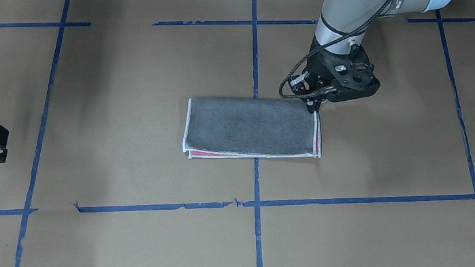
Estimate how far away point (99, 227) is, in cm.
80.7
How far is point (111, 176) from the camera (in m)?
0.845
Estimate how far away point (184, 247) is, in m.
0.799
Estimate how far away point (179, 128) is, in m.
0.888
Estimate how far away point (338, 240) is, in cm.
81.3
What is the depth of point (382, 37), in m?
1.001
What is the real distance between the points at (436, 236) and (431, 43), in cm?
41.6
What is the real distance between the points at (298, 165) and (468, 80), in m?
0.401
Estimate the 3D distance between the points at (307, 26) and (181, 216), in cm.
47.7
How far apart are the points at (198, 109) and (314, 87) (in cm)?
22.7
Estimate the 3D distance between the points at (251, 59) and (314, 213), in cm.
34.4
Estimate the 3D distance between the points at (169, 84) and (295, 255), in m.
0.414
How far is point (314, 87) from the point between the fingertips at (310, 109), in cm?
8.5
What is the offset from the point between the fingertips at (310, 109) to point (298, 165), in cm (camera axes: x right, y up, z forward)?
-2.4, -10.6, -3.7
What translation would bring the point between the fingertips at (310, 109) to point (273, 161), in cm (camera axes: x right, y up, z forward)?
-7.1, -9.9, -3.6
